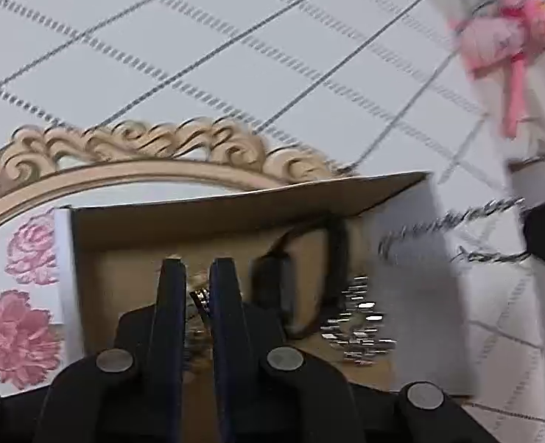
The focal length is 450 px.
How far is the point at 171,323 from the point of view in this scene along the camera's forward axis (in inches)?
3.62

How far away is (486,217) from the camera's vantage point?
0.33 m

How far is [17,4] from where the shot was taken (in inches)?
8.83

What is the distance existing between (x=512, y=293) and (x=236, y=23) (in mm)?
292

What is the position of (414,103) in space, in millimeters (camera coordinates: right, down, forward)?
(111, -86, 327)

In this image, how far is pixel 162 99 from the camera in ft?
0.81

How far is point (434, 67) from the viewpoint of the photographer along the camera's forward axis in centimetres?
35.0

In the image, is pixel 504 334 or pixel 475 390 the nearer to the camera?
pixel 475 390

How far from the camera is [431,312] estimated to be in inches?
8.90

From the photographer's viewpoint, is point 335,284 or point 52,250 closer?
point 52,250

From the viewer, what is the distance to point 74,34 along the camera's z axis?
9.28 inches

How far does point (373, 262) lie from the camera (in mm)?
268

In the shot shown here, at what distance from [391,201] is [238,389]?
188mm

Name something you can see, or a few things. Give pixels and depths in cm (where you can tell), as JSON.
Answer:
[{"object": "silver chain", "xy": [448, 231]}, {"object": "box", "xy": [426, 316], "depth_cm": 23.0}, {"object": "patterned table", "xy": [116, 35], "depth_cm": 24.6}, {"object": "small trinket", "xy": [201, 301]}]

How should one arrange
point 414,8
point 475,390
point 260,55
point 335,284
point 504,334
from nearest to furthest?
point 475,390 < point 335,284 < point 260,55 < point 504,334 < point 414,8

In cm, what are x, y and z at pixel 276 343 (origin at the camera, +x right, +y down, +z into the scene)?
(0.1, 2.5, 9.2)

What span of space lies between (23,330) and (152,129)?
12.9 centimetres

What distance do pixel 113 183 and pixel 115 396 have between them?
170 millimetres
